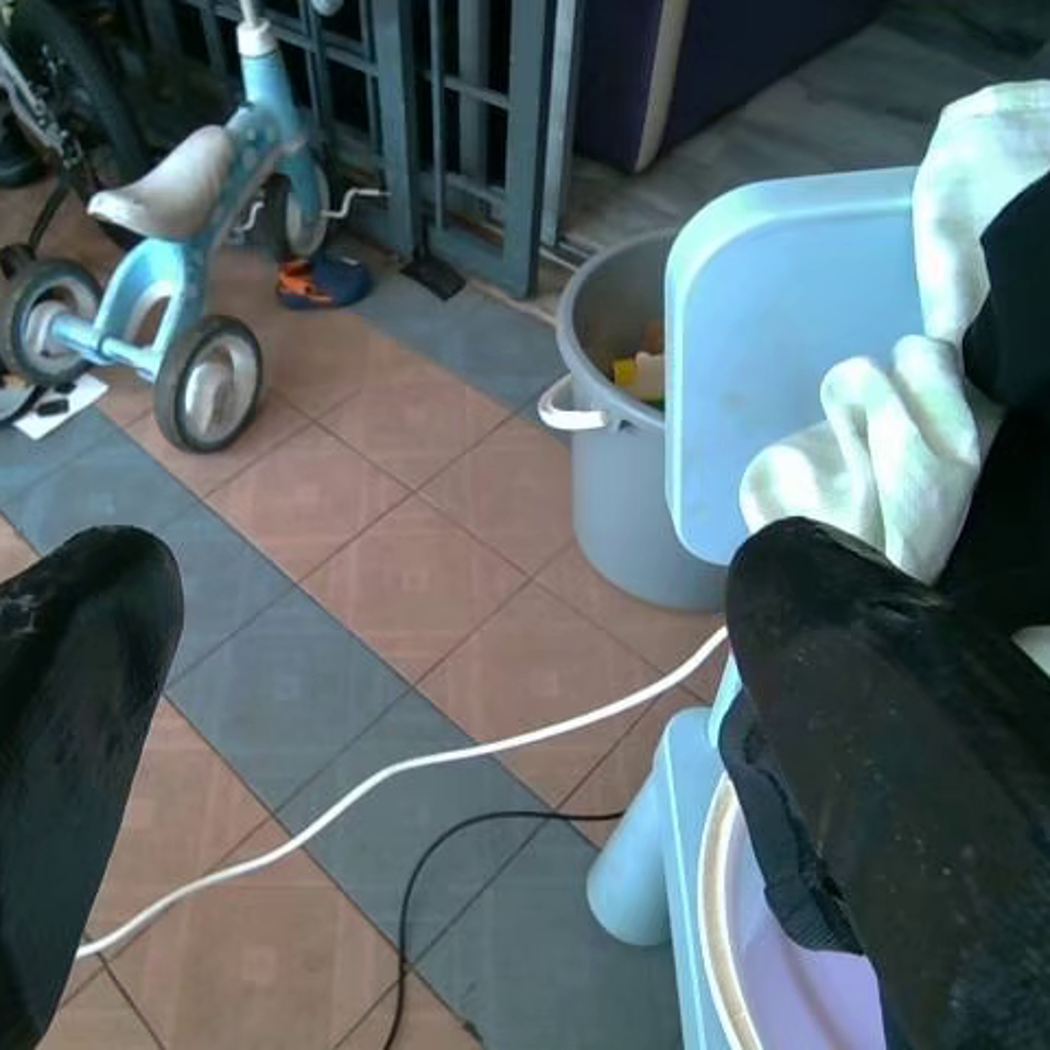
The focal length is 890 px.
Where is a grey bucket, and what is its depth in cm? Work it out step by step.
Location: (626, 537)
Edges: (597, 256), (648, 601)
Span in pixels = sqrt((648 - 597)^2 + (601 - 256)^2) = 349 px
Actual span: about 36.4 cm
Distance = focal length * actual span / span in pixels = 890 * 36.4 / 349 = 92.8 cm
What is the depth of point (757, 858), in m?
0.232
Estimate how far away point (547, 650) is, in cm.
94.7
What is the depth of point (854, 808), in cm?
7.5
